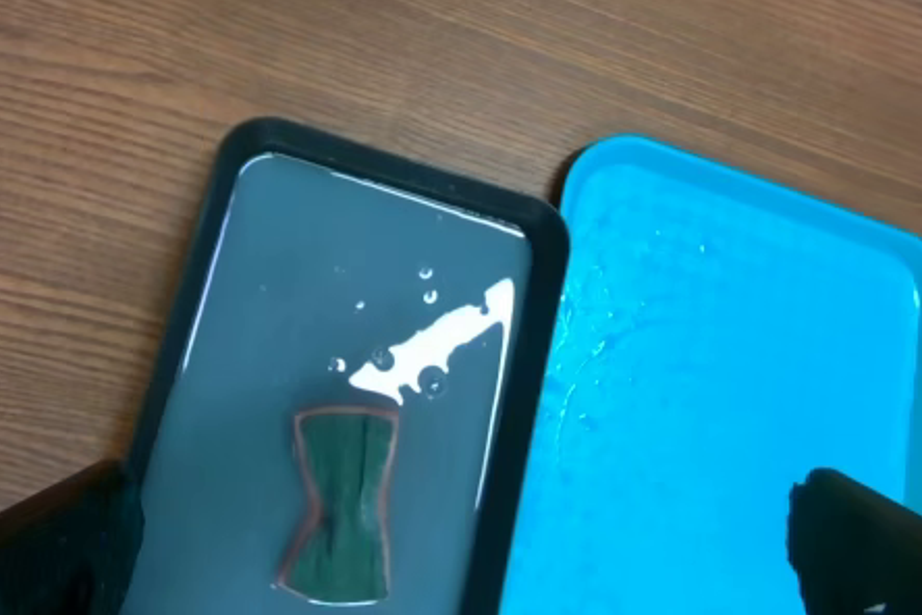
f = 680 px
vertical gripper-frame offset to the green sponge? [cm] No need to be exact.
20 down
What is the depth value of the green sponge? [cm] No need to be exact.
33
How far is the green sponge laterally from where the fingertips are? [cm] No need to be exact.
6 left
